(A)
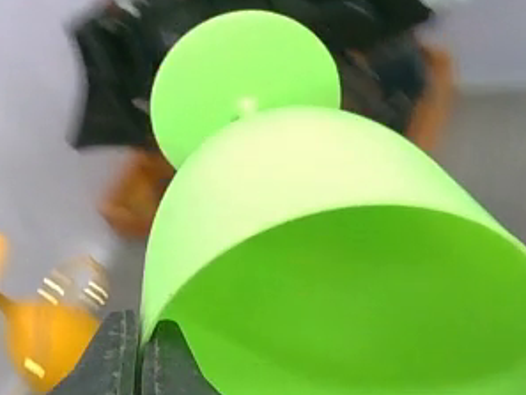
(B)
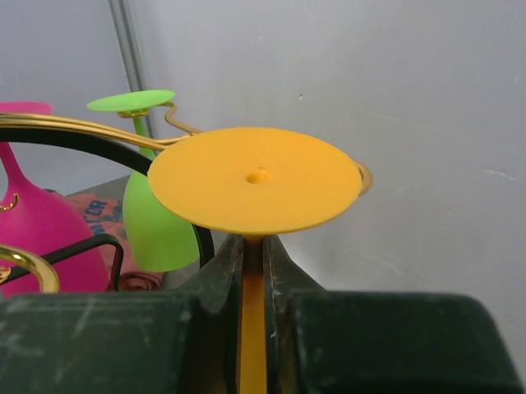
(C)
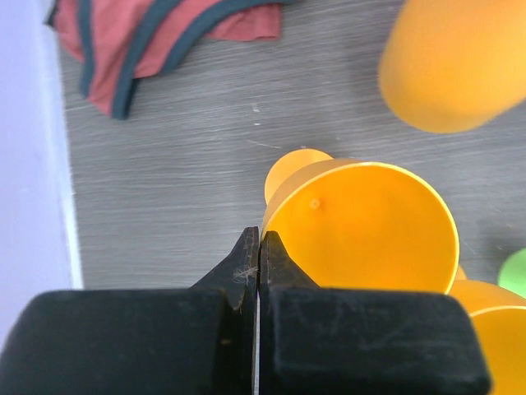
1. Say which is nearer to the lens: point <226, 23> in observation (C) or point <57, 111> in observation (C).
Point <226, 23> in observation (C).
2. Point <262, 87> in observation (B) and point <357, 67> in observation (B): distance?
About 140 mm.
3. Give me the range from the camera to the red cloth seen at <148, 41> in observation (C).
Roughly 323 mm from the viewpoint.
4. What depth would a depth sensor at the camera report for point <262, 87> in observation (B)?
Maybe 391 mm.
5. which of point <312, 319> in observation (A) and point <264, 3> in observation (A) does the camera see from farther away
Point <264, 3> in observation (A).
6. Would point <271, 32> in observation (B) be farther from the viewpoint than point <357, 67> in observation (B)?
yes
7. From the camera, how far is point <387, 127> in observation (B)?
It's roughly 275 mm from the lens.
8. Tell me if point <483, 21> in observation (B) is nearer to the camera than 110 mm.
no
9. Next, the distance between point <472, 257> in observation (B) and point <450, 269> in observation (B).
About 24 mm, straight-line.
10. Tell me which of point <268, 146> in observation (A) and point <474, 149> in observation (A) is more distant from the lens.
The farther one is point <474, 149> in observation (A).
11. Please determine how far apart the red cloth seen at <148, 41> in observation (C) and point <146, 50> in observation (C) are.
The distance is about 10 mm.
